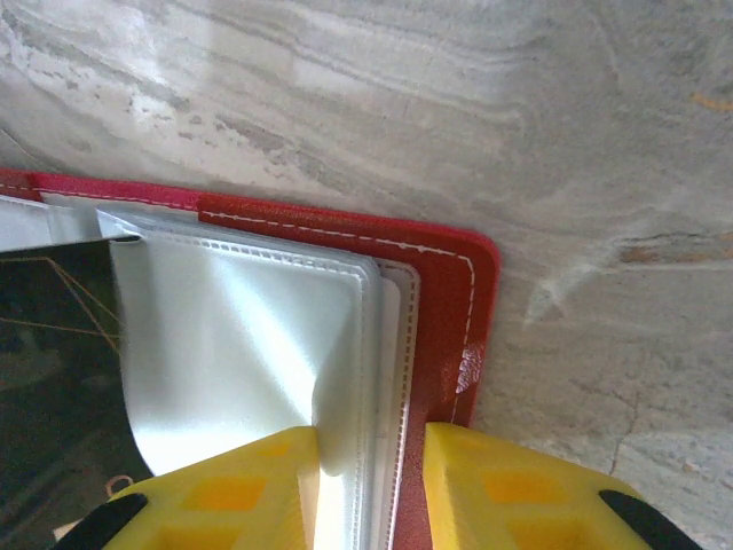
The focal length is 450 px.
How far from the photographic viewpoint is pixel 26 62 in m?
0.091

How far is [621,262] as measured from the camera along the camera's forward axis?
0.068m

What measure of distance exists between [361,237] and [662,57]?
0.049 m

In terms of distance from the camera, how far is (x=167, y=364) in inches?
3.88

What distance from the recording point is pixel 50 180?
0.100 meters

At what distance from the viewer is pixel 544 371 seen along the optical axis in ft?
0.262

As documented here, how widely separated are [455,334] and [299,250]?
3.1 centimetres

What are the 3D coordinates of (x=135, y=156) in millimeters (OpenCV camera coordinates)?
(-48, -25, 92)

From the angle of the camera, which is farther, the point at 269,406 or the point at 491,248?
the point at 269,406

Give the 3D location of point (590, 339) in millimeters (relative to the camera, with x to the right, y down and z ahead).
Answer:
(37, 11, 74)

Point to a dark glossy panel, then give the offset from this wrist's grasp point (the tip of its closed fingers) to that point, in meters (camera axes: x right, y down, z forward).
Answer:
(57, 368), offset (-0.062, -0.017, -0.007)

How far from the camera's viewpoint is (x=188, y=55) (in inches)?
3.07

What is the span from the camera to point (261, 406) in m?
0.094

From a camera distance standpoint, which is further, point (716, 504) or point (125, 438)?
point (125, 438)

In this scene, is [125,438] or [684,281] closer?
[684,281]

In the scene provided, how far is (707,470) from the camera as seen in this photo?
0.077m
